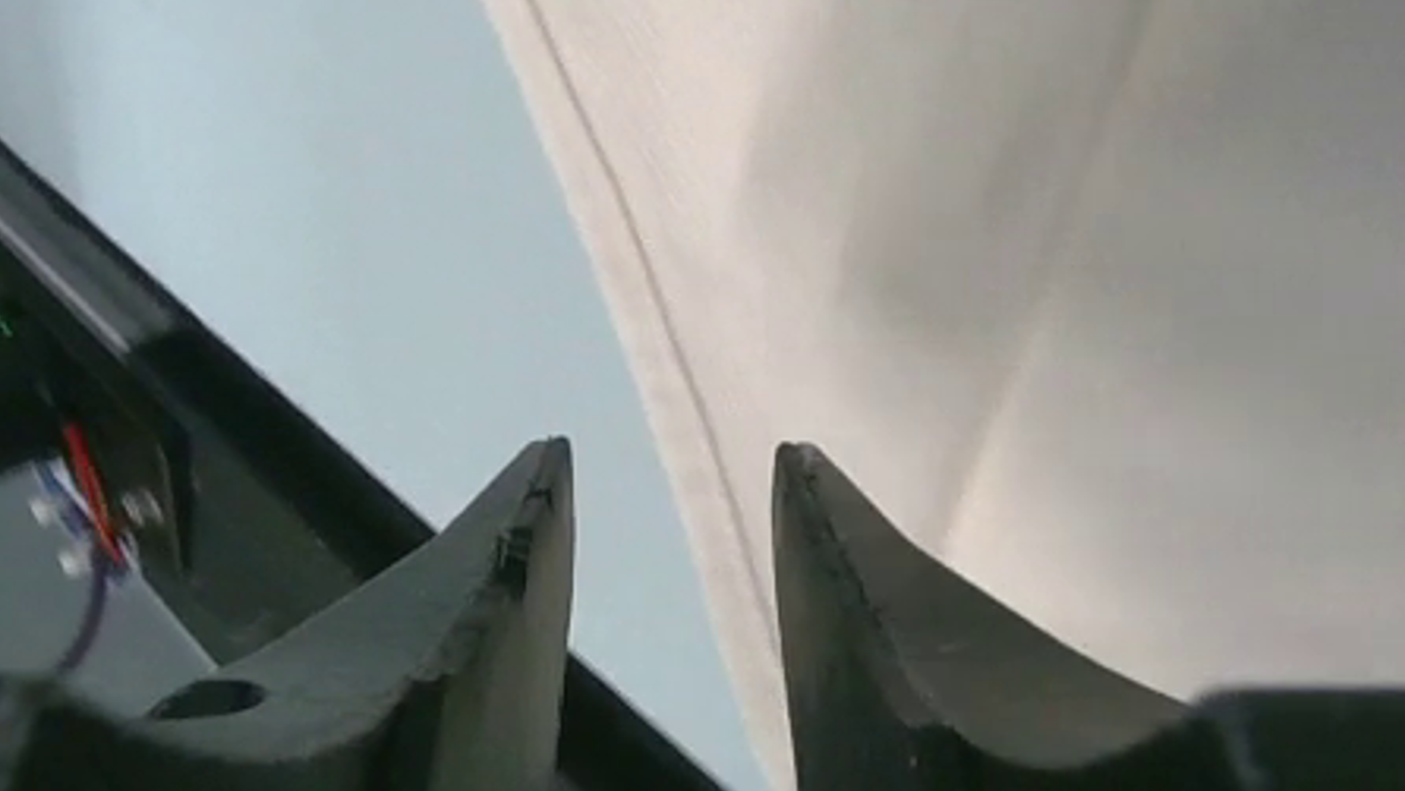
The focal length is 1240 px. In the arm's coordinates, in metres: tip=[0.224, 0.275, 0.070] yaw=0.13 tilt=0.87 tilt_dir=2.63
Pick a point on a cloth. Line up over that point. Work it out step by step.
Cloth: at (1085, 7)
Where the gripper would land: (901, 342)
Error right in the image ≈ 0.024 m
Error up in the image ≈ 0.051 m
Image right, in the arm's axes = (cos(yaw), sin(yaw)) = (cos(0.13), sin(0.13)) = (0.992, 0.130)
Image up, in the arm's axes = (-sin(yaw), cos(yaw)) = (-0.130, 0.992)
Move = error right × image right + error up × image up = 0.024 × (0.992, 0.130) + 0.051 × (-0.130, 0.992) = (0.017, 0.054) m
Target = tip + move = (0.224, 0.275) + (0.017, 0.054) = (0.241, 0.329) m
Distance to move = √(0.017² + 0.054²) = 0.057 m
Already lined up (within 0.02 m)? 0.057 ≥ 0.02, so no
